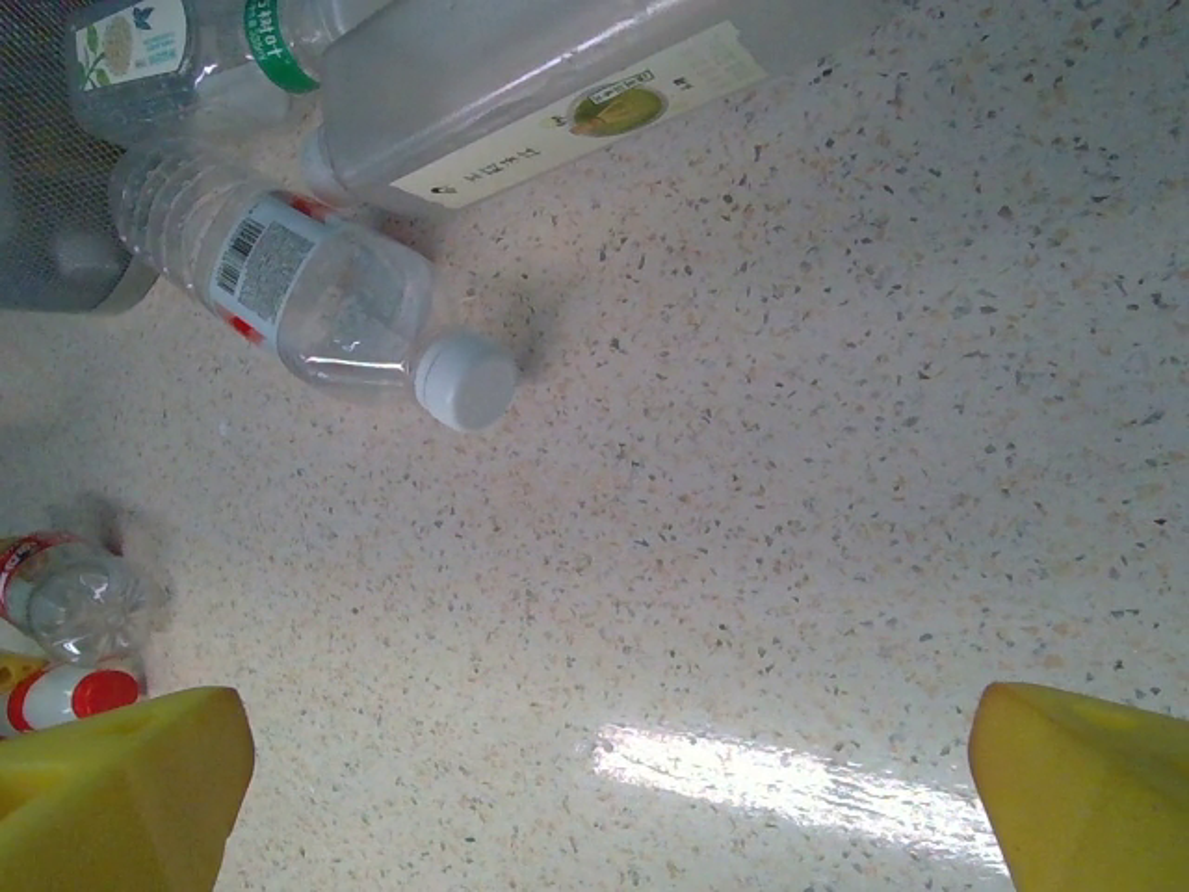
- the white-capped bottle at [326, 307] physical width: 5.4cm
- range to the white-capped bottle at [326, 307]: 24.7cm
